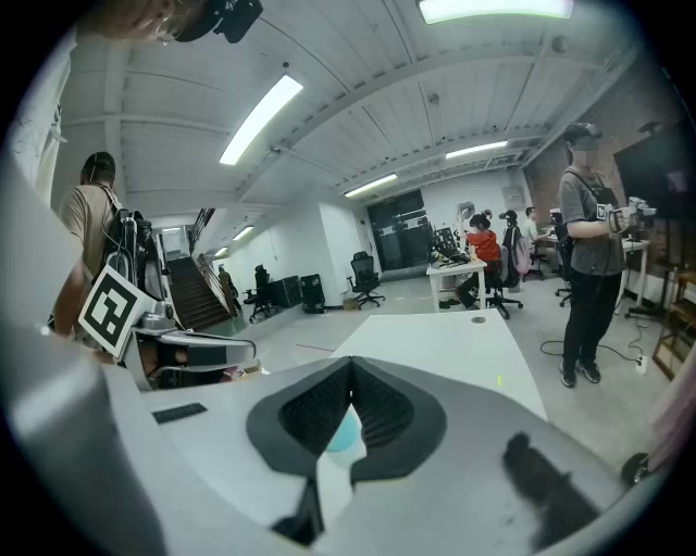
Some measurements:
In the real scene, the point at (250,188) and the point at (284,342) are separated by 2.77 meters, point to point.
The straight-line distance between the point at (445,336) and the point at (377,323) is 0.33 meters.
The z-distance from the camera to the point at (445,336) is 0.53 meters.
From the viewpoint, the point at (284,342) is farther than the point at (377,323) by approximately 1.80 meters.
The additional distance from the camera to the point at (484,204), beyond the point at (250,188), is 1.30 meters.
